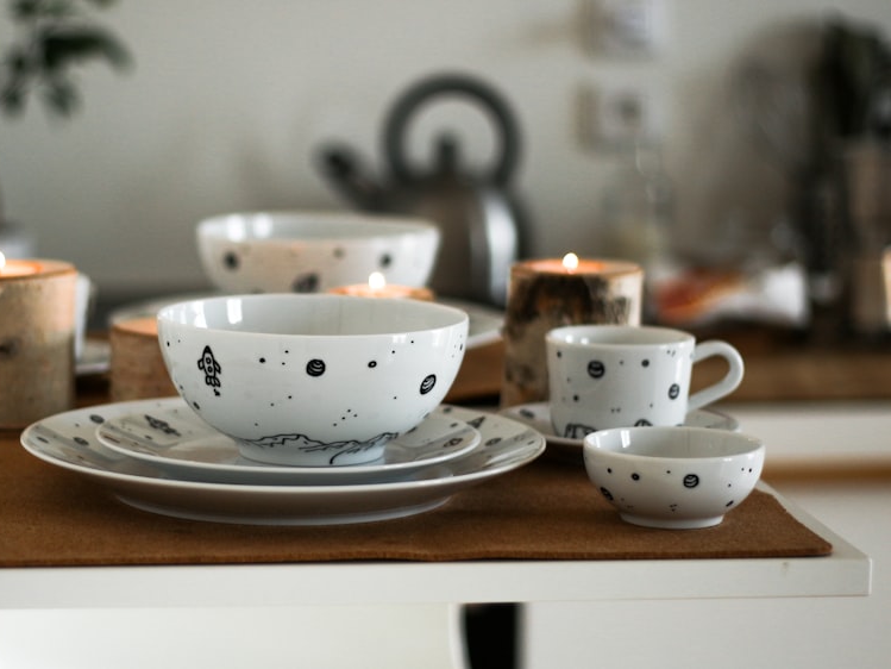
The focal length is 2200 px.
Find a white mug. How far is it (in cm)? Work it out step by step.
Location: (628, 375)
Endpoints: (550, 382), (742, 368)
Apparent span = √((742 - 550)² + (382 - 368)²) = 193 px
True span ≈ 10.3 cm
Distance = focal length × true span / apparent span = 2200 × 10.3 / 193 = 117.4 cm
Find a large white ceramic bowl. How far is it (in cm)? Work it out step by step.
Location: (312, 369)
Endpoints: (169, 369), (455, 371)
Apparent span = √((455 - 169)² + (371 - 369)²) = 286 px
True span ≈ 13.9 cm
Distance = focal length × true span / apparent span = 2200 × 13.9 / 286 = 106.9 cm
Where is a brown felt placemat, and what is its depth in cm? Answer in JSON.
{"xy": [471, 525], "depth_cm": 106.2}
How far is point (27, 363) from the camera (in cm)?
126.2
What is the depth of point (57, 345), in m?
1.27
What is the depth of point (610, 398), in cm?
116.7
